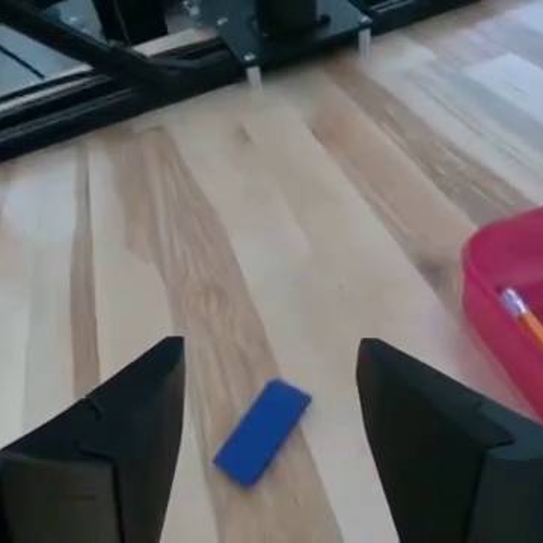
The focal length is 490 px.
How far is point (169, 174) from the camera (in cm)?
38.4
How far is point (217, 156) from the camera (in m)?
0.386
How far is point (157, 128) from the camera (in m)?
0.441
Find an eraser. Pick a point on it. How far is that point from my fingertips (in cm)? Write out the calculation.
Where the fingertips would meet: pixel (267, 357), depth: about 10.9 cm
Eraser: pixel (263, 432), depth: about 21.8 cm
Forward = object depth - fingertip depth = 21.8 - 10.9 = 10.9 cm
Right of the fingertips: about 0.9 cm
Down from the fingertips: about 5.2 cm
Distance = sqrt(forward^2 + right^2 + down^2) = sqrt(10.9^2 + 0.9^2 + 5.2^2) = 12.1 cm
